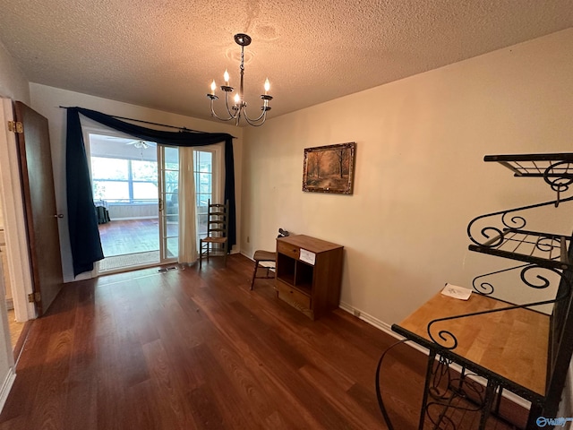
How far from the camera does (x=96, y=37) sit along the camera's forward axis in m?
1.73

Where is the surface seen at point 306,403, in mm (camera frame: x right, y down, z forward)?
(136, 1269, 1593)

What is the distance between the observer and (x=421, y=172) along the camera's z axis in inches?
81.8

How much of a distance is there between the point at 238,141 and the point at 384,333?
151 inches

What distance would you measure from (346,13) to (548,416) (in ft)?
6.48

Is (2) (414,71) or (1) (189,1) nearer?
(1) (189,1)

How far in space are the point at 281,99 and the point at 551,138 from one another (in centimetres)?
240

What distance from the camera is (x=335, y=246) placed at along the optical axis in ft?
8.87

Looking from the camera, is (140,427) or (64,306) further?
(64,306)

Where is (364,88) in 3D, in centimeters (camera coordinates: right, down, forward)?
(80, -130, 242)

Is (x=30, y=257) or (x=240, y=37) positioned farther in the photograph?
(x=30, y=257)

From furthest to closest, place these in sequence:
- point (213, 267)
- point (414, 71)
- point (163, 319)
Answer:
1. point (213, 267)
2. point (163, 319)
3. point (414, 71)

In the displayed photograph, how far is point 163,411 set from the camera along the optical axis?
149 cm

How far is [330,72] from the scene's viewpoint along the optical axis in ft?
6.95

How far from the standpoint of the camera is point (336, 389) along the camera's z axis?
171 cm

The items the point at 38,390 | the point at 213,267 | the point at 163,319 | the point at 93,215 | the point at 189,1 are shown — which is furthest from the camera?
the point at 213,267

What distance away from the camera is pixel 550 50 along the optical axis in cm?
147

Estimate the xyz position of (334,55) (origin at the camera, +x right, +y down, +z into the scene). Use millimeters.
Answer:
(376, -1247, 1856)

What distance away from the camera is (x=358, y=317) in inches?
103

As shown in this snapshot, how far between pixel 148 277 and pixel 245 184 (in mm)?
2208

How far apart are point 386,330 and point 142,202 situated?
825cm

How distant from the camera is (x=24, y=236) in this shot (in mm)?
2240

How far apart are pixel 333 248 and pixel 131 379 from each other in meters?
2.05
